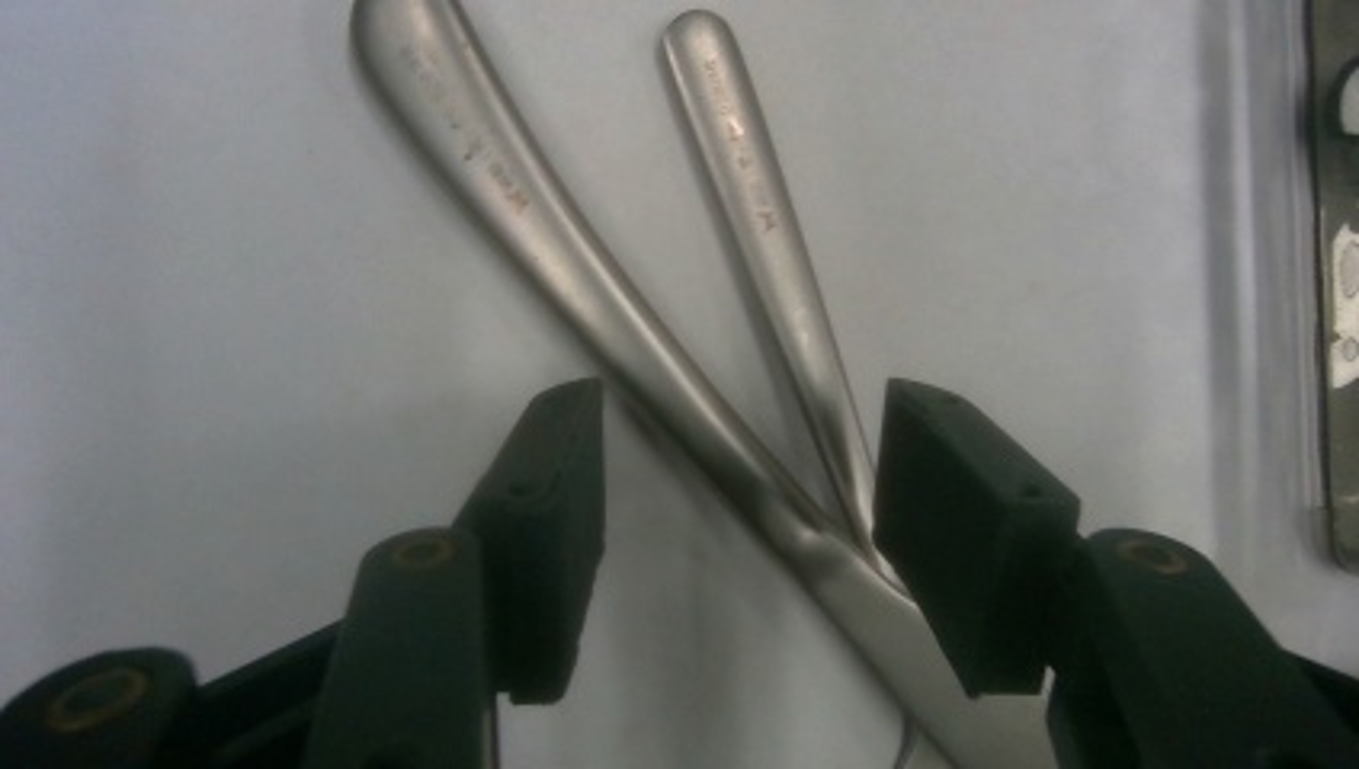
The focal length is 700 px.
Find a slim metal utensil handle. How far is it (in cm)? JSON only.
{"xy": [709, 75], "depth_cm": 11.7}
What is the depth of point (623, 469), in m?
0.12
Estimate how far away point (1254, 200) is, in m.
0.14
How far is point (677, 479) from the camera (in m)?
0.12
